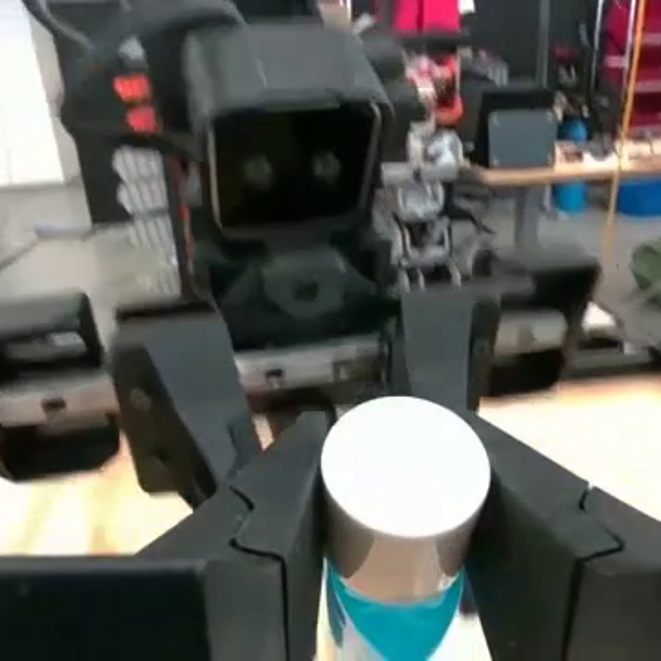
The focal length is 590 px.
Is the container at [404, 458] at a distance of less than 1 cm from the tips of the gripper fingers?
no
